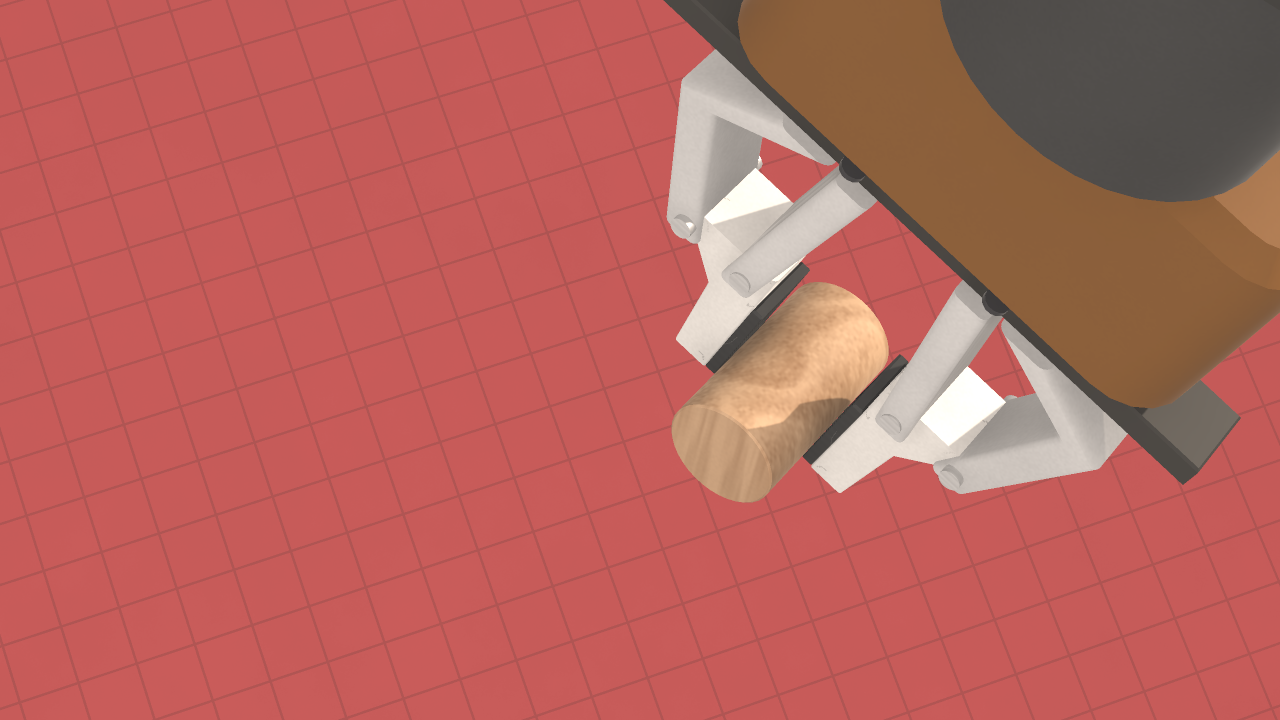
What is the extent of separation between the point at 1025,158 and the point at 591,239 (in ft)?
3.513

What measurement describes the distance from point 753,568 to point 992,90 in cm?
106.4

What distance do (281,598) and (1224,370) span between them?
1.702ft

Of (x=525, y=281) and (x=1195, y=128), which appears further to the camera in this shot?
(x=525, y=281)

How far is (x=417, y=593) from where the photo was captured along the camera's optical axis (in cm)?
147.2

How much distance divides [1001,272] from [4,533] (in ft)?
3.464

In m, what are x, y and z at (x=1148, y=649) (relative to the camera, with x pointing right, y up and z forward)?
(0.266, -0.152, 1.498)

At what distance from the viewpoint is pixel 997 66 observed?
43.5 centimetres

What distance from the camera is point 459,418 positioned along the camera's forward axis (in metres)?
1.499

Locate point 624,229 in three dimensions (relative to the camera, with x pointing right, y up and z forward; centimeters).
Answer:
(-0.8, 7.0, 153.6)

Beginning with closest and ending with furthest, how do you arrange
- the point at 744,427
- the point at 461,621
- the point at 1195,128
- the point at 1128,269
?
the point at 1195,128
the point at 1128,269
the point at 744,427
the point at 461,621

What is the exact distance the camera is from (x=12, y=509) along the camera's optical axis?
1.466 m

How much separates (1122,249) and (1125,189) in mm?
26

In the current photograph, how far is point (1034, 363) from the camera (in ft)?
1.640

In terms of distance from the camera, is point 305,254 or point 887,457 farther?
point 305,254

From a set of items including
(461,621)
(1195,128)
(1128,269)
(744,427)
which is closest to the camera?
(1195,128)

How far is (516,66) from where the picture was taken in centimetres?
155.6

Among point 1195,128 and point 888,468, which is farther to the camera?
point 888,468

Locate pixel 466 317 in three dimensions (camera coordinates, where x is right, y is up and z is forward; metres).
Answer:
(-0.092, 0.023, 1.515)

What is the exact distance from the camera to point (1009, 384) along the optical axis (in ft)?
5.022

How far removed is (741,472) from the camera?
55.1 cm

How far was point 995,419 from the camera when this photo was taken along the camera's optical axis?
535 mm
